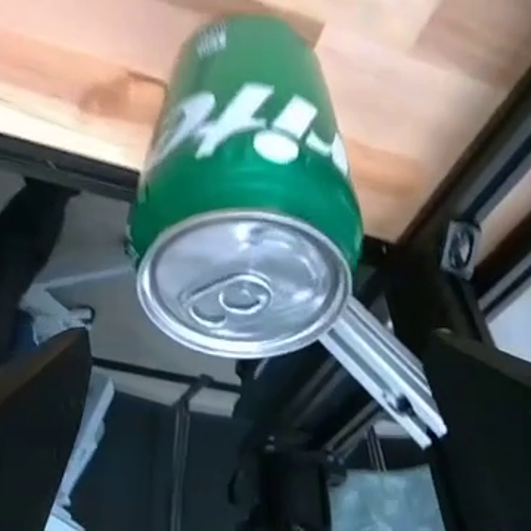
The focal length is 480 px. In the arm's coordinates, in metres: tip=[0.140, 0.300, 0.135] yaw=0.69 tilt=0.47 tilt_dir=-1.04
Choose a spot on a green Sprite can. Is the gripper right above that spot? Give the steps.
Green Sprite can: pixel (247, 223)
Where the gripper would land: (272, 282)
Error right in the picture ≈ -0.007 m
Error up in the picture ≈ 0.016 m
Picture right, in the arm's axes = (cos(yaw), sin(yaw)) = (cos(0.69), sin(0.69)) = (0.771, 0.637)
Picture up, in the arm's axes = (-sin(yaw), cos(yaw)) = (-0.637, 0.771)
Move = error right × picture right + error up × picture up = -0.007 × (0.771, 0.637) + 0.016 × (-0.637, 0.771) = (-0.016, 0.008) m
Target = tip + move = (0.140, 0.300) + (-0.016, 0.008) = (0.124, 0.308) m
Distance to move = √((-0.016)² + 0.008²) = 0.018 m
Lined up (within 0.02 m)? 0.018 < 0.02, so yes
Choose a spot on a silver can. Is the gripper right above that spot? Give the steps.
Silver can: pixel (242, 273)
Where the gripper would land: (272, 282)
Error right in the picture ≈ -0.007 m
Error up in the picture ≈ 0.002 m
Picture right, in the arm's axes = (cos(yaw), sin(yaw)) = (cos(0.69), sin(0.69)) = (0.771, 0.637)
Picture up, in the arm's axes = (-sin(yaw), cos(yaw)) = (-0.637, 0.771)
Move = error right × picture right + error up × picture up = -0.007 × (0.771, 0.637) + 0.002 × (-0.637, 0.771) = (-0.007, -0.003) m
Target = tip + move = (0.140, 0.300) + (-0.007, -0.003) = (0.133, 0.297) m
Distance to move = √((-0.007)² + (-0.003)²) = 0.008 m
Lined up (within 0.02 m)? 0.008 < 0.02, so yes
